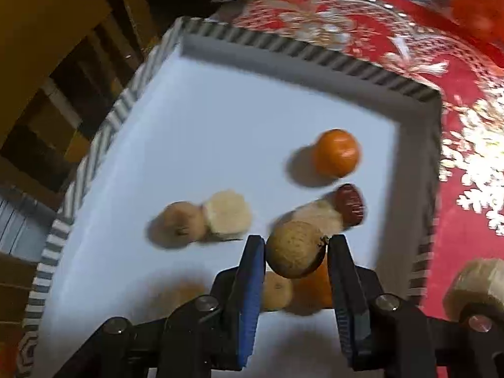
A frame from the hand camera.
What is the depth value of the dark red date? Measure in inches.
Approx. 7.6 inches.
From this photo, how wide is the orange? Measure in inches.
Approx. 1.3 inches.
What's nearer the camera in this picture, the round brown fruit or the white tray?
The round brown fruit.
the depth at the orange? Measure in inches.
Approx. 7.6 inches.
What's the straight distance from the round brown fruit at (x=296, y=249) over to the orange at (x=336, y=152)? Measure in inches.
Approx. 3.7 inches.
